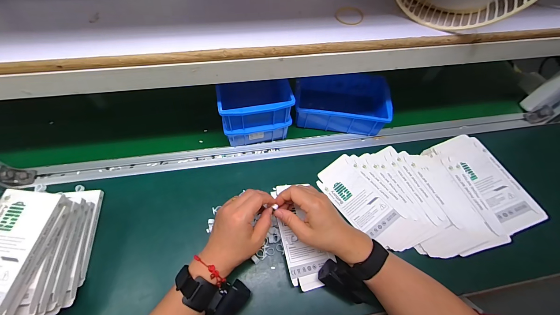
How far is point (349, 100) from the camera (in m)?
0.53
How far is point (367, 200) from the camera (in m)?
0.46
